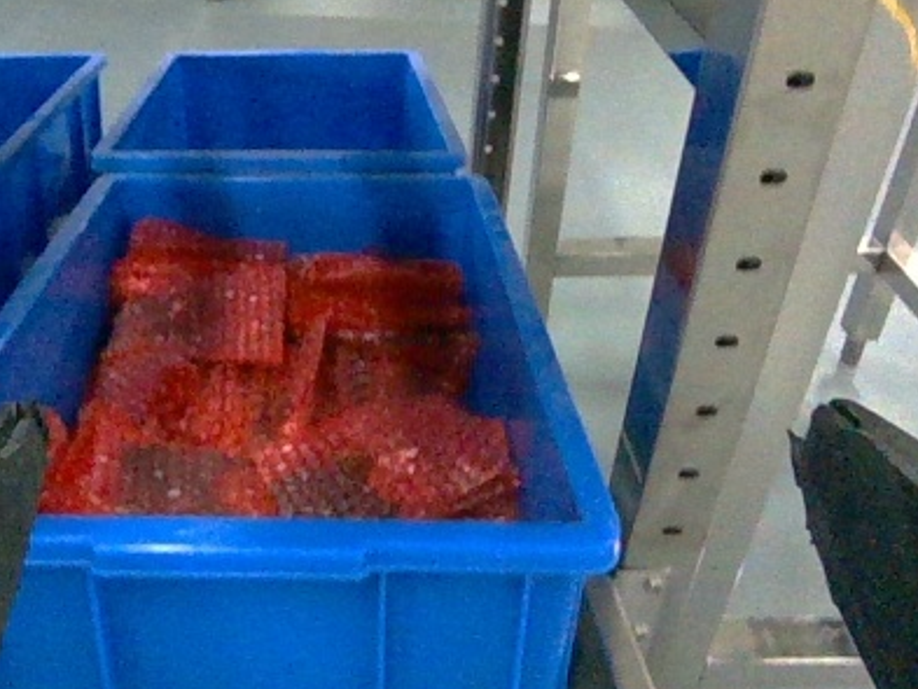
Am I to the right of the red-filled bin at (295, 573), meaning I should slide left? yes
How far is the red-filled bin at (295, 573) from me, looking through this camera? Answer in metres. about 0.408 metres
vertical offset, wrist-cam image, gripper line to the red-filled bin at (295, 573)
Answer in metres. down by 0.272 metres
